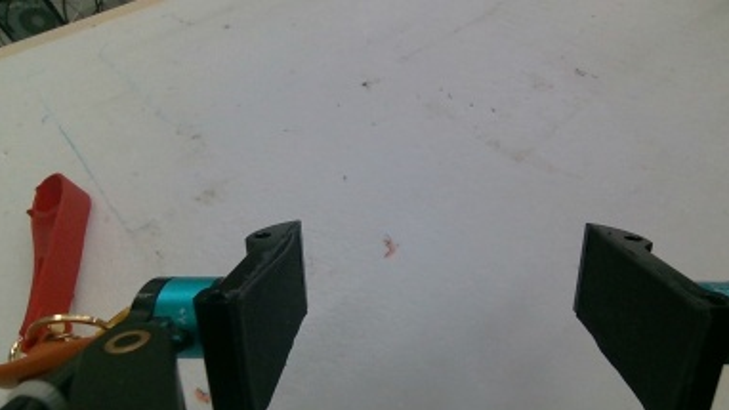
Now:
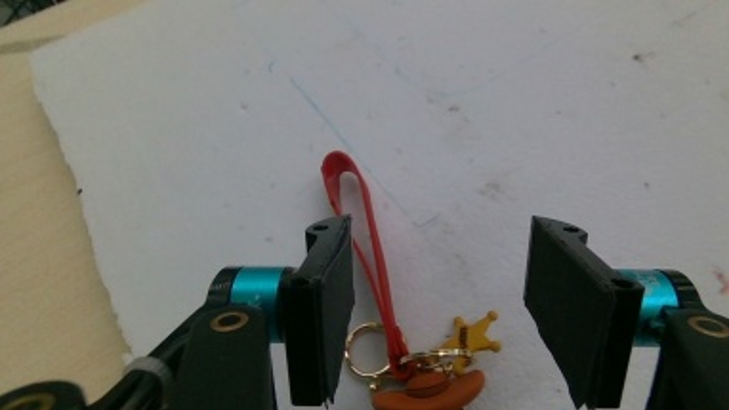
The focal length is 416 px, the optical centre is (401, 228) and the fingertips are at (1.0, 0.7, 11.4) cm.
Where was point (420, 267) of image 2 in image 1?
[120, 266]
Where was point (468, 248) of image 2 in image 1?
[169, 245]
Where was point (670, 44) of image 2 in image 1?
[395, 73]
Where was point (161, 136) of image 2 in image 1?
out of view
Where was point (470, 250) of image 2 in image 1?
[171, 247]
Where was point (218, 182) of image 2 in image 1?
out of view
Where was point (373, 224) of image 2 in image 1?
[86, 234]
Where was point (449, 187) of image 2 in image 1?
[170, 198]
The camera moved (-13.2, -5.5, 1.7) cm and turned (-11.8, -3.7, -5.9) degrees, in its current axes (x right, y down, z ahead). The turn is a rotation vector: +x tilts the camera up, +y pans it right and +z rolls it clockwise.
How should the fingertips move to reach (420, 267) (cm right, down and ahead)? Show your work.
Same point in image 1: (120, 266)
Lens distortion: small
With the camera's turn undone = (120, 266) rotated by (11.8, 3.7, 5.9) degrees = (157, 153)
Disparity in x = 157 - 420 = -263 px
Pixels from centre = 157 - 401 = -244 px
Depth = (focal length * move right - pixels from centre * move ahead) / disparity = (416 * (-13.2) - (-244) * 1.7) / (-263) = (-5491.2 - (-414.8)) / (-263) = -5076.4 / (-263) = 19.3 cm
Right of the camera = (x - centre x) * depth / focal length = (420 - 401) * 19.3 / 416 = 0.9 cm
Down from the camera = (y - centre y) * depth / focal length = (267 - 228) * 19.3 / 416 = 1.8 cm
From the fingertips = (right, down, depth) - fingertips = (0.9, 1.8, 19.3) - (1.0, 0.7, 11.4) = (-0.1, 1.1, 7.9) cm
Would closing now pinch that exact spot? no
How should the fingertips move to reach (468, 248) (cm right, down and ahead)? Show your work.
Same point in image 1: (169, 245)
Lens distortion: small
With the camera's turn undone = (169, 245) rotated by (11.8, 3.7, 5.9) degrees = (203, 137)
Disparity in x = 203 - 468 = -265 px
Pixels from centre = 203 - 401 = -198 px
Depth = (focal length * move right - pixels from centre * move ahead) / disparity = (416 * (-13.2) - (-198) * 1.7) / (-265) = (-5491.2 - (-336.6)) / (-265) = -5154.6 / (-265) = 19.5 cm
Right of the camera = (x - centre x) * depth / focal length = (468 - 401) * 19.5 / 416 = 3.1 cm
Down from the camera = (y - centre y) * depth / focal length = (248 - 228) * 19.5 / 416 = 0.9 cm
From the fingertips = (right, down, depth) - fingertips = (3.1, 0.9, 19.5) - (1.0, 0.7, 11.4) = (2.1, 0.2, 8.1) cm
Would closing now pinch that exact spot? no
